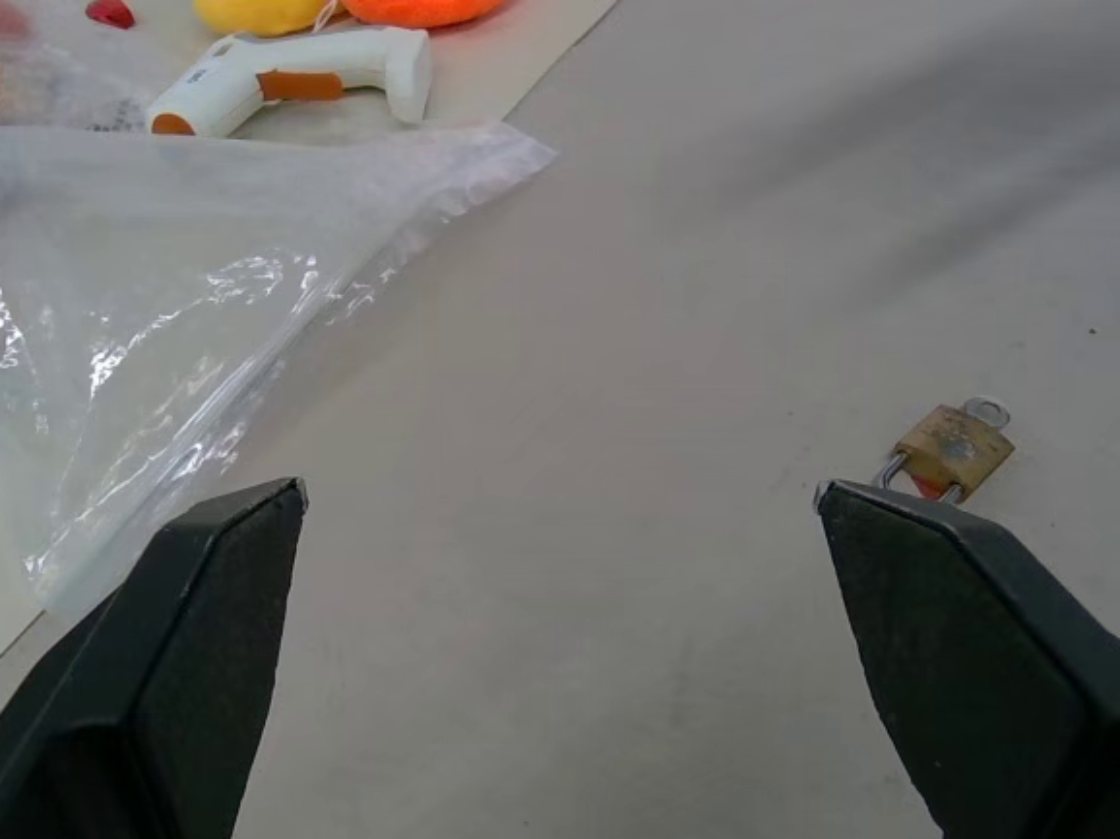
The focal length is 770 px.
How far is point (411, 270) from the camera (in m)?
0.30
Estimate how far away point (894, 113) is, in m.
0.33
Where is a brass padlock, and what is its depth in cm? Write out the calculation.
Pixel: (954, 450)
Edge pixels: (919, 424), (979, 484)
Size in the image = sqrt((979 - 919)^2 + (484 - 424)^2) = 85 px
True size: about 2.3 cm
Depth = focal length * true size / size in the image = 770 * 2.3 / 85 = 20.8 cm
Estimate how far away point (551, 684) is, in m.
0.19
